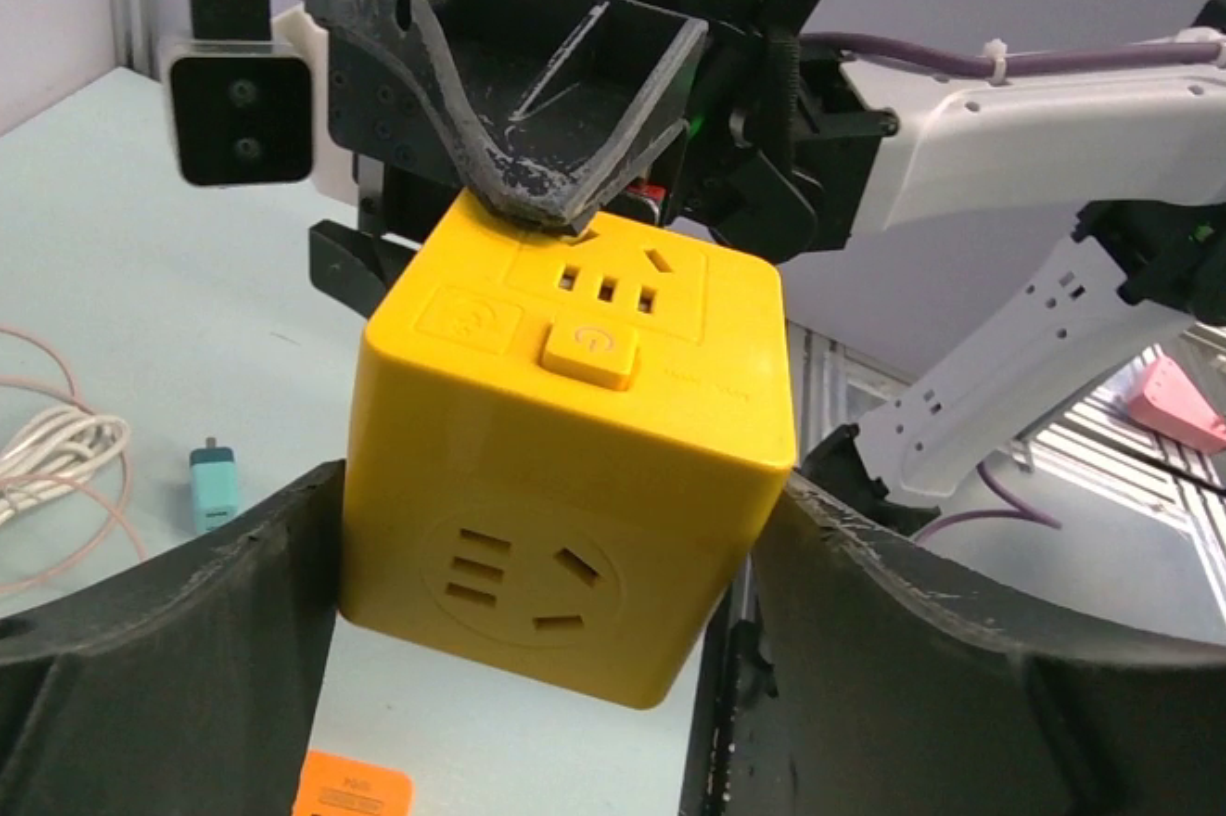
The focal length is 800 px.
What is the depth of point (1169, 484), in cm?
90.3
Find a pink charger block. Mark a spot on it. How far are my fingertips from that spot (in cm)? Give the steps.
Where the fingertips would meet: pixel (549, 478), depth ≈ 14.9 cm
Pink charger block: pixel (1167, 407), depth ≈ 94.7 cm
Forward = object depth − fingertip depth = 94.7 − 14.9 = 79.8 cm
Right of the fingertips ≈ 73.2 cm
Down from the fingertips ≈ 1.9 cm
Straight-line distance = √(forward² + right² + down²) = √(79.8² + 73.2² + 1.9²) = 108.3 cm
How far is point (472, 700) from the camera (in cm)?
50.6
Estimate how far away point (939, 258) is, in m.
0.783
